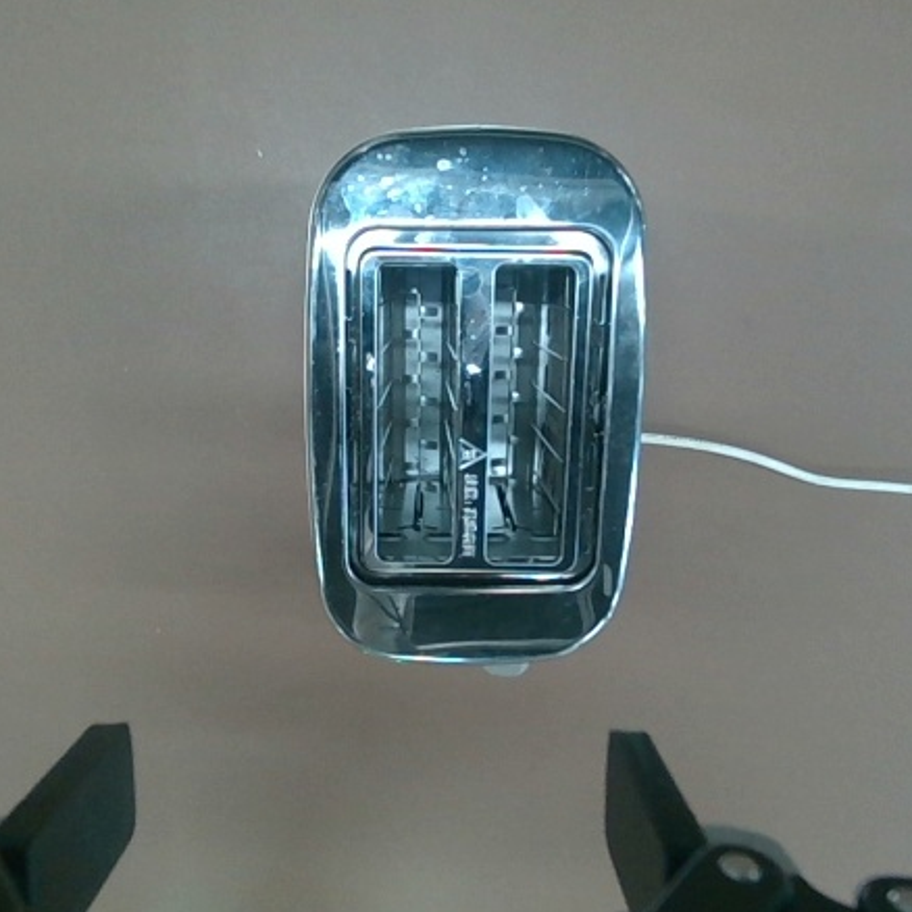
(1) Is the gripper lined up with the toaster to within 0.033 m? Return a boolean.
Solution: False
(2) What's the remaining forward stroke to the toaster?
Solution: About 0.214 m
